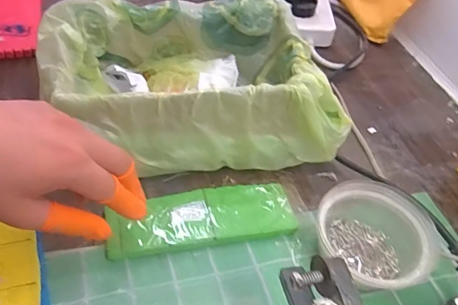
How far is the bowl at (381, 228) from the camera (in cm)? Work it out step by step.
Endpoints: (317, 238), (442, 238)
Real size ~ 11.3 cm
Size in pixels = 442 - 317 = 125 px
Focal length ~ 420 px
Distance = focal length * real size / size in pixels = 420 * 11.3 / 125 = 38.0 cm
